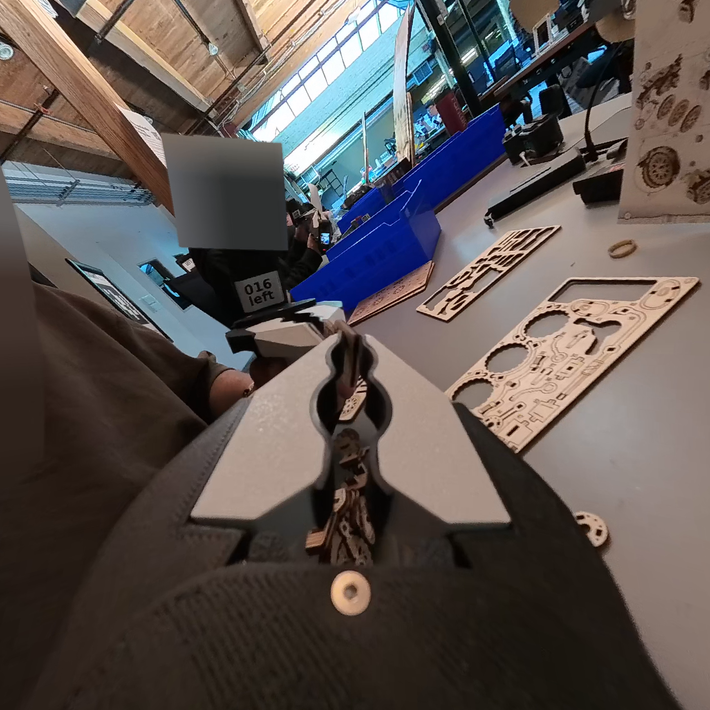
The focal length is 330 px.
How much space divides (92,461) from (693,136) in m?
0.479

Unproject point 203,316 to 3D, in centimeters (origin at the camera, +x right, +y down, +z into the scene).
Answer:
(-216.9, -52.4, 471.7)

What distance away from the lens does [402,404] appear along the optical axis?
9.3 cm

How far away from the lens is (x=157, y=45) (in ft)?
12.823

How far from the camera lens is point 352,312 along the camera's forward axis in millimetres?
663

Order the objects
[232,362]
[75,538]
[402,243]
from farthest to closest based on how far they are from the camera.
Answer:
[232,362]
[402,243]
[75,538]

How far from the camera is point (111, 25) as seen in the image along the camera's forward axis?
2.848 meters

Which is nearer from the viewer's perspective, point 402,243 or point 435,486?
point 435,486

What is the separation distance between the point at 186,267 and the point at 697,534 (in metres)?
1.966

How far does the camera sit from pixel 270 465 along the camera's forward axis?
0.074m

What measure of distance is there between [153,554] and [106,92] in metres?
2.414

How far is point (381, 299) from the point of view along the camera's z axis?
0.577m

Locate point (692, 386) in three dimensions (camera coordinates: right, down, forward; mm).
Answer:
(165, 16, 162)

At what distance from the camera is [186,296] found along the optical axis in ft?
4.026

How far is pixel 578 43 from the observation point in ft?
6.337

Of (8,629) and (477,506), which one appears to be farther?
(8,629)

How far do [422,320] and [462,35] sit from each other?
226.57 inches
